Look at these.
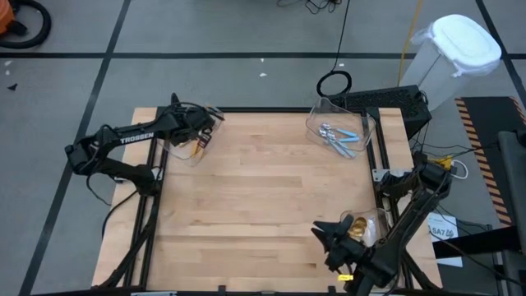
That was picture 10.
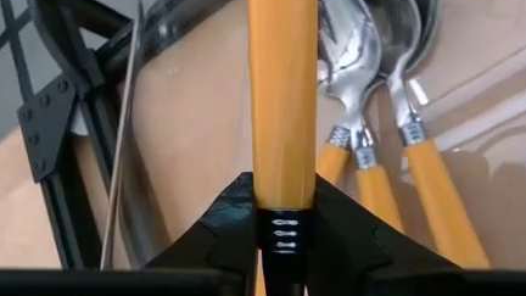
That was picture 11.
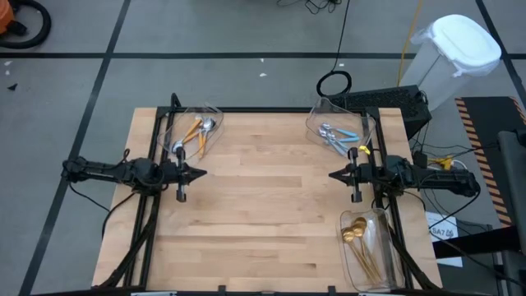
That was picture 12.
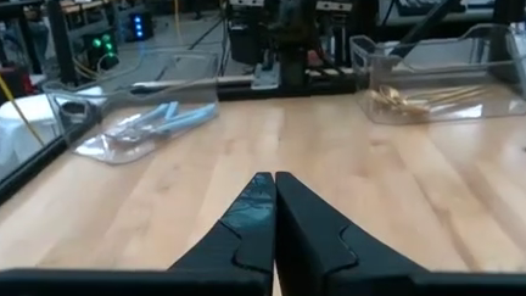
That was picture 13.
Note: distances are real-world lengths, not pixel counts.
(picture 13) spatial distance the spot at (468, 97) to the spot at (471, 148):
17.3 cm.
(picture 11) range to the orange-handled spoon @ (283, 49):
8.0 cm.
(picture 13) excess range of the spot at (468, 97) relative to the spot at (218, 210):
21.9 cm.
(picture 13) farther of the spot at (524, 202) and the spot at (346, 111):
The spot at (346, 111).
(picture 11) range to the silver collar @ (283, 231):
8.8 cm.
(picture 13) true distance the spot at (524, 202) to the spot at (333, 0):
34.1 cm.
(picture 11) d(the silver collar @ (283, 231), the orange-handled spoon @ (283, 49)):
3.9 cm.
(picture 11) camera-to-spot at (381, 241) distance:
6.9 cm.
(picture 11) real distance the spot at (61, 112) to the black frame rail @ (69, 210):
6.8 cm.
